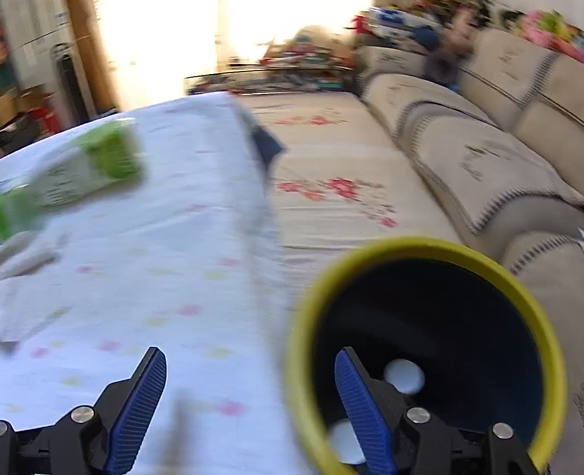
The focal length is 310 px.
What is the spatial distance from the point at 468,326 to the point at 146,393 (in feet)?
0.96

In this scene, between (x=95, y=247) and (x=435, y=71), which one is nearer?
(x=95, y=247)

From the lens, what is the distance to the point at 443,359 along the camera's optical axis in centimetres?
30.2

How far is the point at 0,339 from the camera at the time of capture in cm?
12.2

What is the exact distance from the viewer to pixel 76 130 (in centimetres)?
33.2

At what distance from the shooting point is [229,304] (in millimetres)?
162

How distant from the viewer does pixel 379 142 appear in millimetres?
1522

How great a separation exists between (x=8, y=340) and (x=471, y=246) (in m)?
1.06

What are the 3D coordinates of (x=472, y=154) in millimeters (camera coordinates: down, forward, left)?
(-290, 896, -608)

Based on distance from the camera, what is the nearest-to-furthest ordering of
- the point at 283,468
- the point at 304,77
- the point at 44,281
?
the point at 283,468
the point at 44,281
the point at 304,77

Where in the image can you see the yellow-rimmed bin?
(551,349)

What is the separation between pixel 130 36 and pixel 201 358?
291.1cm

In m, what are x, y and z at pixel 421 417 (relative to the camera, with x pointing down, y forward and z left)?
(0.047, 0.070, -0.037)

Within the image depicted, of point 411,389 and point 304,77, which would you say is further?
point 304,77

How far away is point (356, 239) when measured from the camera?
97.5 centimetres

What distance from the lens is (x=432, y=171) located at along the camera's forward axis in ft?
3.58

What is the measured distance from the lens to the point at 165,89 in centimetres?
237.9

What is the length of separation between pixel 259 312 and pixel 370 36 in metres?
2.29
